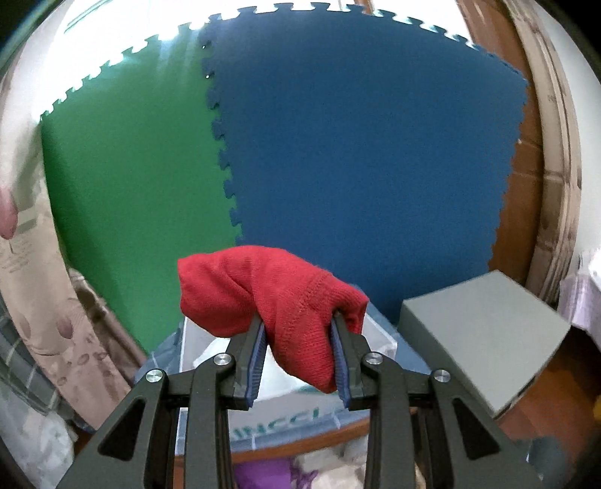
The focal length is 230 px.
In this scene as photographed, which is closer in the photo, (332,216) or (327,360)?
(327,360)

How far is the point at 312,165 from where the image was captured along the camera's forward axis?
519 mm

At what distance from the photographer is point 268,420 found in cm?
25.4

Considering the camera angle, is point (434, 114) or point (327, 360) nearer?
point (327, 360)

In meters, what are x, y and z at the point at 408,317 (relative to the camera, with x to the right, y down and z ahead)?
(0.295, 0.165, 0.561)

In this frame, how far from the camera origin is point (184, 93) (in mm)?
383

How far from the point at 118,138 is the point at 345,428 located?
77.5 centimetres

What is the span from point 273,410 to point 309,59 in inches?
25.33

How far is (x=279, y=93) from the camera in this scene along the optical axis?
417 mm

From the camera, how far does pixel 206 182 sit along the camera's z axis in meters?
0.504

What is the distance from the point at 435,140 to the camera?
510 millimetres

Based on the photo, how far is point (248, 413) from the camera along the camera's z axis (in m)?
0.235

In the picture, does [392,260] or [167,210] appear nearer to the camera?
[167,210]

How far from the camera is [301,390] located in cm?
24.0

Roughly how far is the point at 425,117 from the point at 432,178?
0.587 feet

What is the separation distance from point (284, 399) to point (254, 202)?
437mm

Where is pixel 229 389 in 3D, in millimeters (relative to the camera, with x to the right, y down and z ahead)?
(-23, 45, 66)
